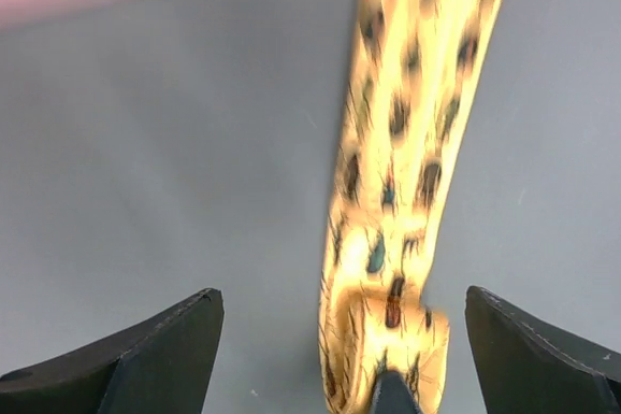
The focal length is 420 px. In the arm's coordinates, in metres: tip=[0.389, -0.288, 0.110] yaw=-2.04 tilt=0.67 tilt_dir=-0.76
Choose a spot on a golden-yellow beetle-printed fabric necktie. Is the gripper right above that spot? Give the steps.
Golden-yellow beetle-printed fabric necktie: at (421, 38)
Spot straight below the gripper: (308, 241)
Gap right in the image ≈ 0.054 m
Gap up in the image ≈ 0.102 m
Image right, in the arm's axes = (cos(yaw), sin(yaw)) = (cos(-2.04), sin(-2.04)) = (-0.452, -0.892)
Image up, in the arm's axes = (-sin(yaw), cos(yaw)) = (0.892, -0.452)
Move = gap right × image right + gap up × image up = 0.054 × (-0.452, -0.892) + 0.102 × (0.892, -0.452) = (0.067, -0.094) m
Goal = tip + move = (0.389, -0.288) + (0.067, -0.094) = (0.456, -0.382) m
Distance to move = √(0.067² + (-0.094)²) = 0.115 m
Lined up (within 0.02 m)? 0.115 ≥ 0.02, so no
